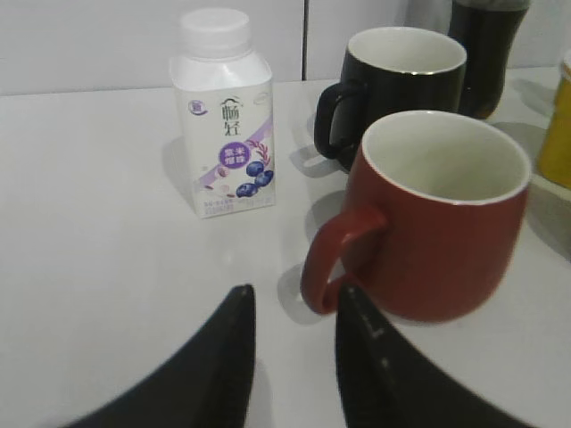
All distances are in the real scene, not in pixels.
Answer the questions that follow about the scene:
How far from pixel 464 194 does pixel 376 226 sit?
7.3 cm

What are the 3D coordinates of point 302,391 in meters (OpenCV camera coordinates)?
(0.008, 0.089, 0.204)

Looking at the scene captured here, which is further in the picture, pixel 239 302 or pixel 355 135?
pixel 355 135

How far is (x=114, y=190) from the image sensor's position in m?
0.314

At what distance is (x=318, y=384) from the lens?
0.206 metres

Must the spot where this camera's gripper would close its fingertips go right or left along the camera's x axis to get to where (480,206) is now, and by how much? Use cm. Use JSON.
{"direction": "right", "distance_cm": 7.8}

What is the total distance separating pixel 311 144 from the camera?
1.189ft

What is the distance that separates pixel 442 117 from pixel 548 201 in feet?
0.430

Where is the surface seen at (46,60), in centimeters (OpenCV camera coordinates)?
(-22.1, -12.8, 40.9)

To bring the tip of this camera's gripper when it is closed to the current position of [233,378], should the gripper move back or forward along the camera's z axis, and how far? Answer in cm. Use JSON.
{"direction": "back", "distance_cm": 3.7}

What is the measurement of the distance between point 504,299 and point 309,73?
0.976ft

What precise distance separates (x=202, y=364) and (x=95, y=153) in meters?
0.309

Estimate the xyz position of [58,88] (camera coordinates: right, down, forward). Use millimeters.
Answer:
(-220, -107, 428)

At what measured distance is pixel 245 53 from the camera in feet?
0.806

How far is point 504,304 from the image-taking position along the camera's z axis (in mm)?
243

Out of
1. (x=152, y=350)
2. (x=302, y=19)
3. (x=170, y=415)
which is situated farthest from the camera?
(x=302, y=19)

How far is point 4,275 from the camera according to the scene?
254mm

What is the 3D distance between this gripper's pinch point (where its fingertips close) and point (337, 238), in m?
0.077

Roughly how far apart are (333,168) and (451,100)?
9.5 centimetres

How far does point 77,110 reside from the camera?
0.400 metres

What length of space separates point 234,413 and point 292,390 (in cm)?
13.0

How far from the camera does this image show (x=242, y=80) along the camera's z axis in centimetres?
24.3

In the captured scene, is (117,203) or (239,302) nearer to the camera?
(239,302)

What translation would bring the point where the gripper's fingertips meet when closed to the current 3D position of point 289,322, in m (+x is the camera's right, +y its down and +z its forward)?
(-0.001, 0.030, 0.112)

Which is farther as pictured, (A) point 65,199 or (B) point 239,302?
(A) point 65,199

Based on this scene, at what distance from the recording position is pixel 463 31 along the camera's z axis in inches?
13.97

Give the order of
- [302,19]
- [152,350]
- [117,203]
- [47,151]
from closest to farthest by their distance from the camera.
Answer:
[152,350] → [117,203] → [47,151] → [302,19]
